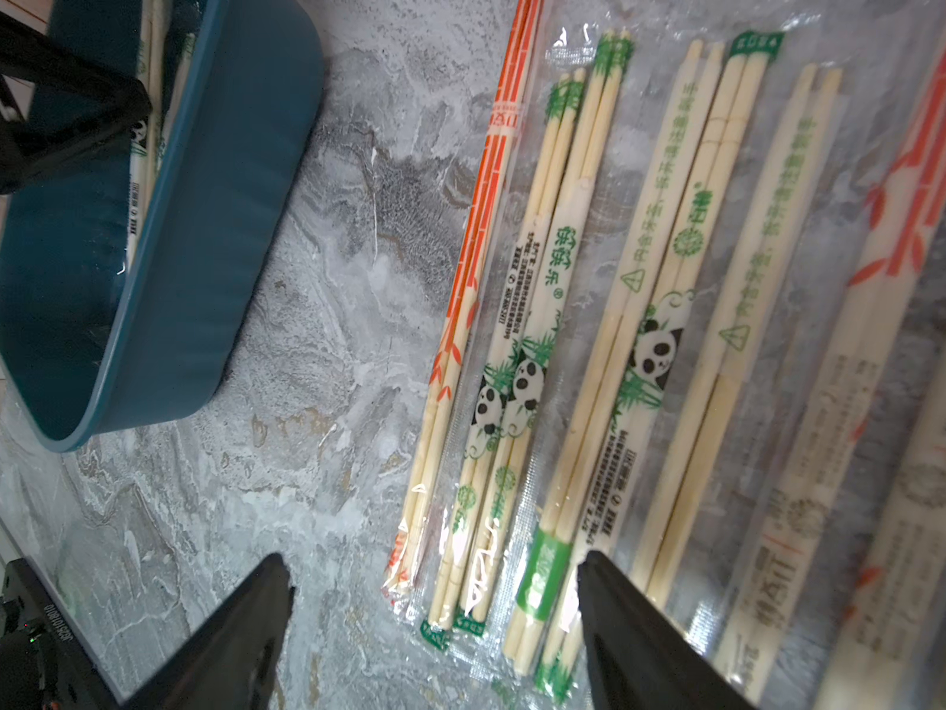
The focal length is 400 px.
Looking down the gripper's axis, how far ahead of the tips is the shallow dark teal plastic tray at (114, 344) in millimetres? Digits only.
=> 84
In order to align with the shallow dark teal plastic tray, should the arm translate left or right?
=> left
left/right distance from the fingertips to the panda at (528, 373)
Give it in millimetres.
=> right 31
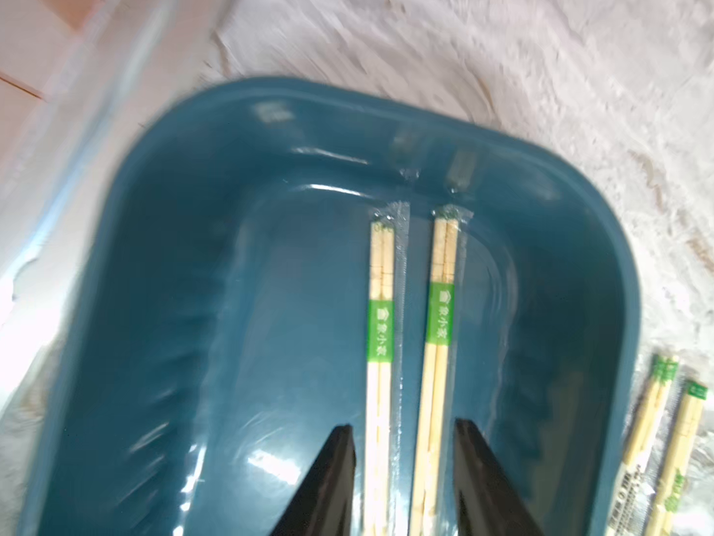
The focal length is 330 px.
Looking down the gripper's axis, how far ahead of the tips is the shallow dark teal plastic tray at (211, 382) in millimetres? Digits only.
=> 49
In order to align with the shallow dark teal plastic tray, should the arm translate left or right?
=> left
